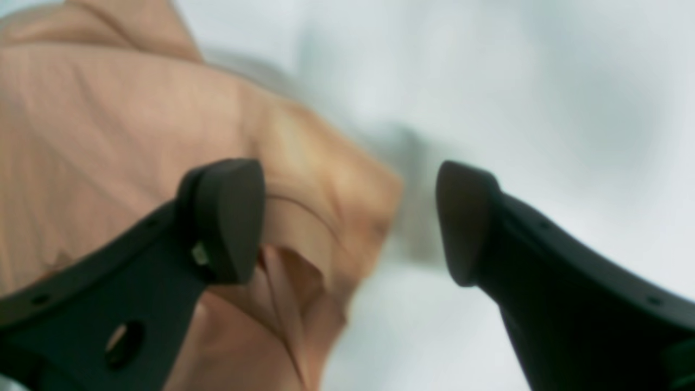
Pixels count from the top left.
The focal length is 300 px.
the surface at [491, 73] camera distance:
0.150 m.
the surface at [419, 164] distance from the surface at [504, 139]:
0.044 m.
camera depth of the surface at [430, 152]:
0.159 m.
estimated depth of the surface at [504, 139]:
0.152 m.
lens-to-surface at [538, 190] distance:
0.150 m.
the surface at [604, 145] depth value:
0.142 m.
distance from camera to the surface at [539, 92]:
0.146 m.
